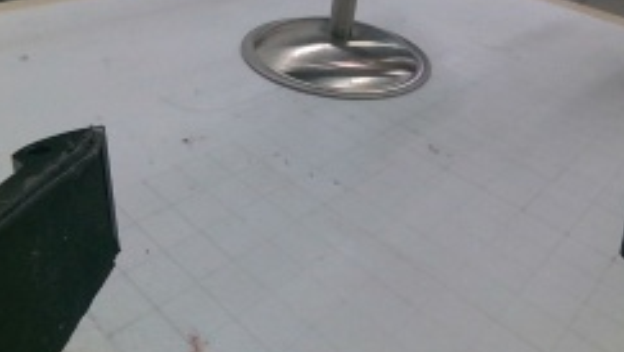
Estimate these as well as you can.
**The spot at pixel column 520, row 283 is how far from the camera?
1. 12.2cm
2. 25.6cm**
2

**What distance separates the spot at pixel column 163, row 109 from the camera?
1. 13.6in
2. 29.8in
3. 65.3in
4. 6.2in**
1

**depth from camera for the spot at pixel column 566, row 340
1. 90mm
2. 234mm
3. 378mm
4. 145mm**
2

